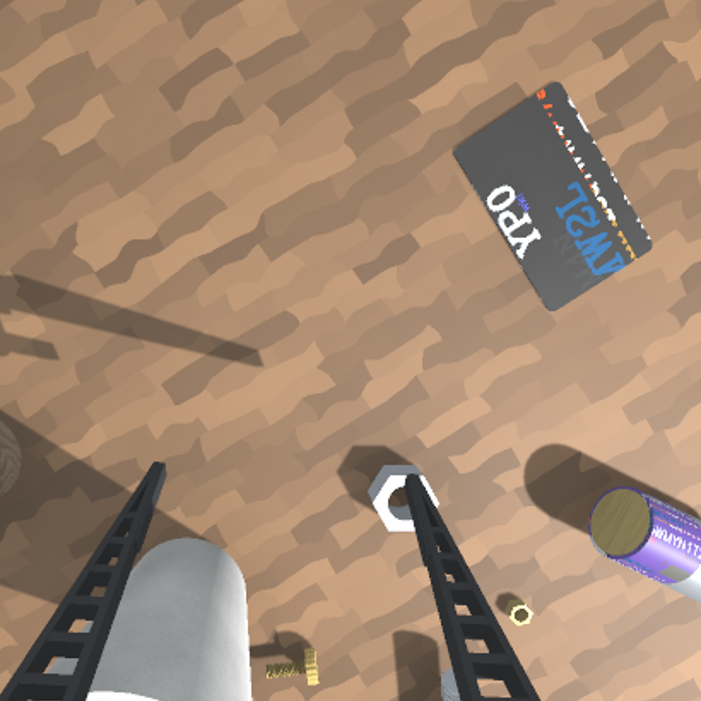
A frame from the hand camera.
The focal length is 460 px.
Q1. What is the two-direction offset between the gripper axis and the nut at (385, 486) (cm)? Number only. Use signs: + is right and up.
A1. [+4.4, -3.3]

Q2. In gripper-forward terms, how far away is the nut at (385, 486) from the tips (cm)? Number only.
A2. 2.7

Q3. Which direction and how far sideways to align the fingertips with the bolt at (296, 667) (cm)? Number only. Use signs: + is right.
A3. +0.6

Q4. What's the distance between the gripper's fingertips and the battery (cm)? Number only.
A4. 16.6

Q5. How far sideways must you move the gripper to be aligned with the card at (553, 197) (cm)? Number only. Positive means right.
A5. +11.6

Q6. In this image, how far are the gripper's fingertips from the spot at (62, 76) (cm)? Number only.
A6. 19.3

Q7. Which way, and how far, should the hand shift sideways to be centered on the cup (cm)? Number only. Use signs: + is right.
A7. -3.0

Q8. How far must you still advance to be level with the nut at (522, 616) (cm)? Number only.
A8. 1.2

